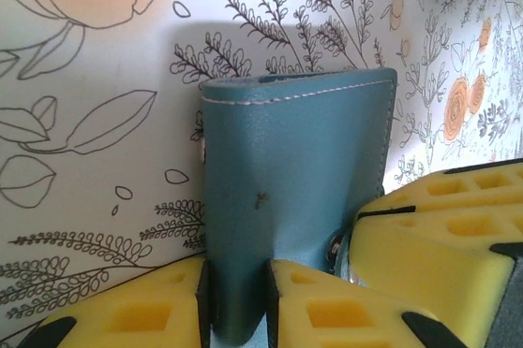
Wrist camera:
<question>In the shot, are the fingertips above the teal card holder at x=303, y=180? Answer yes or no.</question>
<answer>no</answer>
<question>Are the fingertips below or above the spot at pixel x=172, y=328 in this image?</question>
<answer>above</answer>
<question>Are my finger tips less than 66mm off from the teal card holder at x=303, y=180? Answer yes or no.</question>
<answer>yes</answer>
